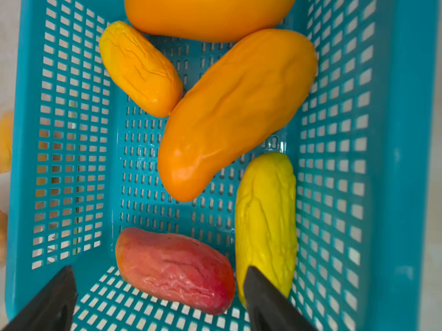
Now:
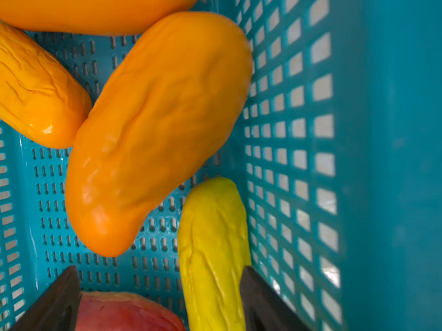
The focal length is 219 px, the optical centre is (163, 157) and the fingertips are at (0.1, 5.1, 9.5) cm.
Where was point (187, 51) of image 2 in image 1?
[273, 53]
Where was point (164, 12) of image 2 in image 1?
[257, 27]
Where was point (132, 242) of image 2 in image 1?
[199, 193]
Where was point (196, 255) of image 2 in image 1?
[254, 200]
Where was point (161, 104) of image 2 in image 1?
[249, 86]
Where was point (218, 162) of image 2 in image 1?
[275, 146]
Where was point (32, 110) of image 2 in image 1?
[149, 85]
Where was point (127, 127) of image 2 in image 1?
[222, 99]
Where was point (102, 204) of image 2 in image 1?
[188, 155]
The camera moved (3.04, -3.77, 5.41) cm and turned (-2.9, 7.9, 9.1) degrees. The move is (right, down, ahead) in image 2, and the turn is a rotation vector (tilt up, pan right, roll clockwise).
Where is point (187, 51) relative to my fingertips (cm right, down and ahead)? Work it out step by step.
Same point in image 1: (273, 53)
Lens distortion: small, but non-square pixels can throw off triangulation
Depth by eye ≈ 9.5 cm
Right of the camera ≈ 1.0 cm
Down from the camera ≈ -4.3 cm
From the fingertips = (right, down, depth) - fingertips = (1.0, -4.3, 9.5) - (0.1, 5.1, 9.5) = (0.9, -9.4, 0.0) cm
Would closing now pinch that exact spot? no
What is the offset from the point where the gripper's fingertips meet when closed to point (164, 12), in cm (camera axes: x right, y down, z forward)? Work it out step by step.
Same point in image 1: (257, 27)
Lens distortion: small
Corrected for the turn = (257, 27) rotated by (2.9, -7.9, -9.1) degrees = (204, 7)
Parallax in x = 204 - 164 = 40 px
Pixels from centre = 204 - 163 = 41 px
Depth = (focal length · move right - pixels from centre · move ahead) / parallax = (219 · 3.04 - 41 · 5.41) / 40 = (665.76 - 221.81) / 40 = 443.95 / 40 = 11.1 cm
Right of the camera ≈ 0.1 cm
Down from the camera ≈ -6.9 cm
From the fingertips = (right, down, depth) - fingertips = (0.1, -6.9, 11.1) - (0.1, 5.1, 9.5) = (0.0, -12.0, 1.6) cm
Would closing now pinch that exact spot? no
